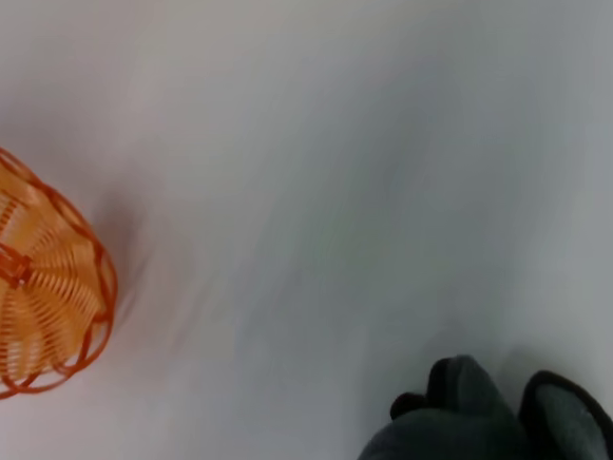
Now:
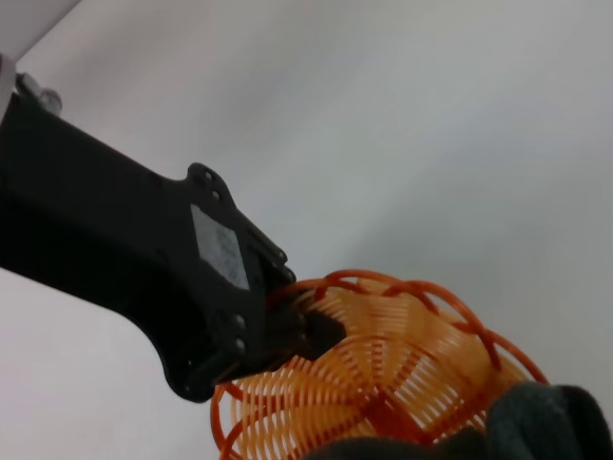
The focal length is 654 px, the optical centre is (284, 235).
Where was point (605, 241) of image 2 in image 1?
[179, 26]
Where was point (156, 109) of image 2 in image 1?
out of view
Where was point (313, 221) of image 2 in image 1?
out of view
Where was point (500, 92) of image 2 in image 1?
out of view
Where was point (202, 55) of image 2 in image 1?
out of view
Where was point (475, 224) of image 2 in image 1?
[71, 43]
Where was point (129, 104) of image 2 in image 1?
out of view
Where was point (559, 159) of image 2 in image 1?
out of view
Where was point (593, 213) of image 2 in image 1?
[168, 3]
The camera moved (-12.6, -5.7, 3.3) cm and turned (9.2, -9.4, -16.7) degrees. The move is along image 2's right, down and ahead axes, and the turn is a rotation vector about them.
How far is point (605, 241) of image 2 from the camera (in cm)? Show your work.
Same point in image 1: (179, 26)
Lens distortion: small
Without the rotation = (179, 26) rotated by (-9.2, 9.4, 16.7) degrees = (334, 132)
Parallax in x = 334 - 605 = -271 px
Pixels from centre = 334 - 284 = 50 px
Depth = (focal length × move right - pixels from centre × move ahead) / parallax = (654 × (-12.6) - 50 × 3.3) / (-271) = (-8240.4 - 165) / (-271) = -8405.4 / (-271) = 31.0 cm
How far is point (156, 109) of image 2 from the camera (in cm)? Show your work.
Same point in image 1: out of view, so can't triangulate
Depth by eye ≈ 46.9 cm
